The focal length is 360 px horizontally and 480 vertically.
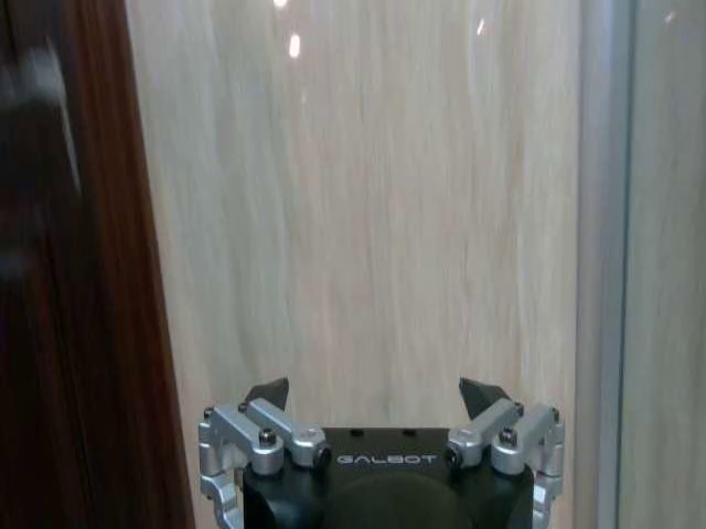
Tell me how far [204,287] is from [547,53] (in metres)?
0.370

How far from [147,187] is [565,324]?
430 mm

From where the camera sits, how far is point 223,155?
0.355m

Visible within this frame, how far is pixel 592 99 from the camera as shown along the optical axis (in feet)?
1.046

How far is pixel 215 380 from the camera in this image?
38.1cm

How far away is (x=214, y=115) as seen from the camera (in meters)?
0.351

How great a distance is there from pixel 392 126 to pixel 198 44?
197 mm

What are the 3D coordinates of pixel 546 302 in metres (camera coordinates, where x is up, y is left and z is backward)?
(-0.026, -0.185, -0.349)

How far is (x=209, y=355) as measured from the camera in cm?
37.8

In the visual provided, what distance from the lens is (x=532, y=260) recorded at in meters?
0.347

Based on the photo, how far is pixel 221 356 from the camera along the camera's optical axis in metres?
0.377

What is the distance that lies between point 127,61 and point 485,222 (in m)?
0.369

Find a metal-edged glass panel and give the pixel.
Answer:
[617, 266]

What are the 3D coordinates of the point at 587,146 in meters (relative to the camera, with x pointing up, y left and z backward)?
(0.082, -0.209, -0.324)

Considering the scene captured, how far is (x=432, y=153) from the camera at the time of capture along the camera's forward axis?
1.126ft
